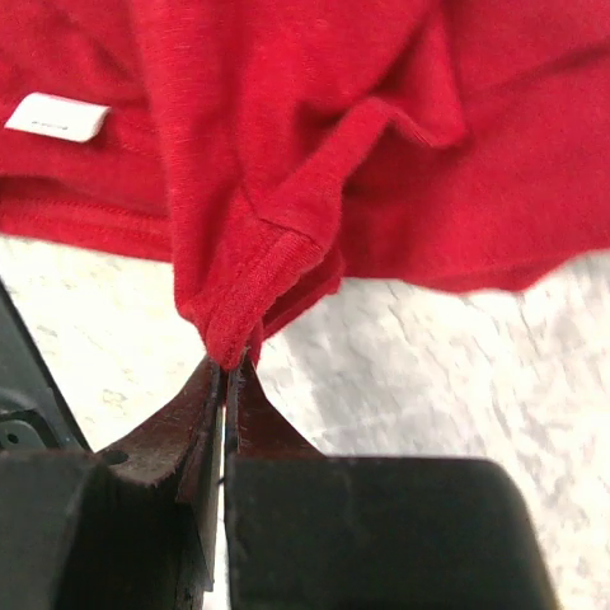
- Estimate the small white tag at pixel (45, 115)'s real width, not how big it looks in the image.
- 0.5 in
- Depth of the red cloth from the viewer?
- 6.2 in
